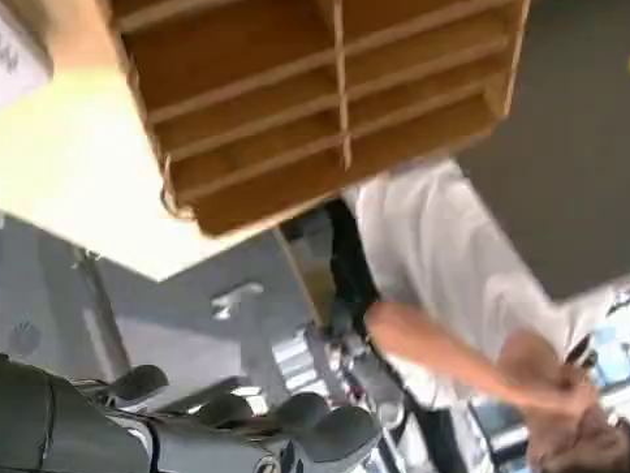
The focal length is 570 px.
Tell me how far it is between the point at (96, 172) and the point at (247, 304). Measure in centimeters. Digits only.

340

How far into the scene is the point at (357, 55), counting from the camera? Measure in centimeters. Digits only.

31

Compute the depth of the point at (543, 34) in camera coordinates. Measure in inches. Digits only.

19

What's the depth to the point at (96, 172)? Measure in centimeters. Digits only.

45

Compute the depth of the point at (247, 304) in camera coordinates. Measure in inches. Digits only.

150

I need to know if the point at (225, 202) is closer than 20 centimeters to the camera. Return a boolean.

False

